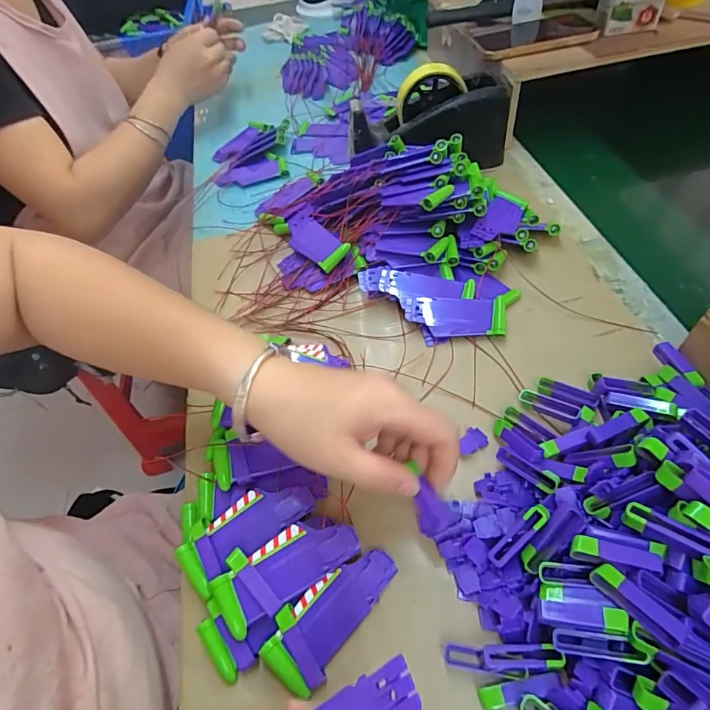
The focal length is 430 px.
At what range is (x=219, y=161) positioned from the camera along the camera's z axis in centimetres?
63.4

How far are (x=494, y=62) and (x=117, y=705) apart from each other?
0.686m

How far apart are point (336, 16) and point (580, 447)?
101.2cm

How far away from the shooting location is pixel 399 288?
409 mm

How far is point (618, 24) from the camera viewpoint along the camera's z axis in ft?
1.707

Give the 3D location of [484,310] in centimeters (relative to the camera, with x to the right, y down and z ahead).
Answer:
(11.9, -4.0, 38.6)

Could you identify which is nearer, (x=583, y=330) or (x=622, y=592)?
(x=622, y=592)

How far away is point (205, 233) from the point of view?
541 millimetres

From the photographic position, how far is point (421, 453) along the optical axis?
27.5cm

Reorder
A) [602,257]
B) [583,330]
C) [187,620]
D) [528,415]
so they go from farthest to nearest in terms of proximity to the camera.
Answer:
[602,257], [583,330], [528,415], [187,620]

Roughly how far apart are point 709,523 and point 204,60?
749 millimetres

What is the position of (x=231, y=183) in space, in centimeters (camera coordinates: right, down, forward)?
(-16.3, -22.8, 59.4)

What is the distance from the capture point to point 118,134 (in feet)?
1.954

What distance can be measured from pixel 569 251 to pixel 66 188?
60.2 cm

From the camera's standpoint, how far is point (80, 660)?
0.836 ft

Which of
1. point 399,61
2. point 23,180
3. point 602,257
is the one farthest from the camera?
point 399,61

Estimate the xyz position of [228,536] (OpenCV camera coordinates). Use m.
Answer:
(-0.085, 0.124, 0.300)

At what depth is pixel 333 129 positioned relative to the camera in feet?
2.133

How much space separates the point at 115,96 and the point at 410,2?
580 millimetres

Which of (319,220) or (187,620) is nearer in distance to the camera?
(187,620)

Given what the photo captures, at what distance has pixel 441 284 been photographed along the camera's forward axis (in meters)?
0.402

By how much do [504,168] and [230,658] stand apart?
578mm

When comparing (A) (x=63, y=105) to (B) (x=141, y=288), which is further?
(A) (x=63, y=105)
